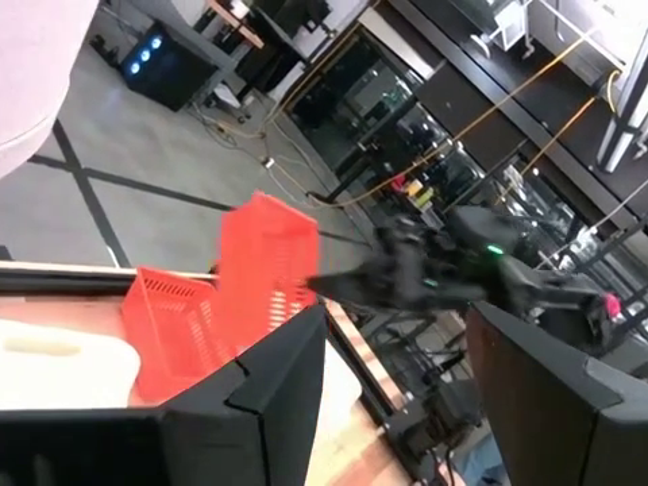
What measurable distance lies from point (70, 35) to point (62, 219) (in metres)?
1.931

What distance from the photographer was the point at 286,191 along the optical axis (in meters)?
4.121

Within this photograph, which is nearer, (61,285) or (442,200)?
(61,285)

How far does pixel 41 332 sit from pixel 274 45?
4.025 m

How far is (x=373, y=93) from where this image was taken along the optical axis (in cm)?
453.6

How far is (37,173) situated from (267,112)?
122.86 inches

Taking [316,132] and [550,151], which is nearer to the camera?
[550,151]

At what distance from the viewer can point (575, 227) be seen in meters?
3.902

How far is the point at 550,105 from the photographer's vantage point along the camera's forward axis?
3.997 meters

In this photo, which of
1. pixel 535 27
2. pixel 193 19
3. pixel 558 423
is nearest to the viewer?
pixel 558 423

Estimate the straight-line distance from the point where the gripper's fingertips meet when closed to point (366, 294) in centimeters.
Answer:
37.8

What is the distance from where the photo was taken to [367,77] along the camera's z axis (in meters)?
4.553

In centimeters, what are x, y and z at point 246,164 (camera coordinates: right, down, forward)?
(-66.3, -68.1, 384.4)

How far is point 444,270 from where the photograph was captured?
18.98 inches

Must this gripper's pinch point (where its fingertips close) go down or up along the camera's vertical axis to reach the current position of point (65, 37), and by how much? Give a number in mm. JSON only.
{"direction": "up", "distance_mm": 85}

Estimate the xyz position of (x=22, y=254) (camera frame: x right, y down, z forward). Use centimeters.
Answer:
(-102.8, 4.0, 155.8)

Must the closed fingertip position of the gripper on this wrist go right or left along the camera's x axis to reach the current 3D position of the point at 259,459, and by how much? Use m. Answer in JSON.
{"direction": "left", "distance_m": 0.026}

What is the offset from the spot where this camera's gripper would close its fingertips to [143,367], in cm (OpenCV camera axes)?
(-20.9, 11.3, 36.9)

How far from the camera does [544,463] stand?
0.068 m

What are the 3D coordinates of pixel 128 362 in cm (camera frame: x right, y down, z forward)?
(-15.9, 9.8, 36.6)

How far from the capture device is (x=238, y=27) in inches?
133.85

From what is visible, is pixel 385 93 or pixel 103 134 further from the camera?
pixel 385 93

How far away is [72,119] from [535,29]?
3.952m

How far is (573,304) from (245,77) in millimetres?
3965

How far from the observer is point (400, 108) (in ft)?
14.580

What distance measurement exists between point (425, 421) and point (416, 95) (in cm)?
413.6

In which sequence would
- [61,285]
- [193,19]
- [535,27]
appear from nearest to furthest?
[61,285] → [193,19] → [535,27]
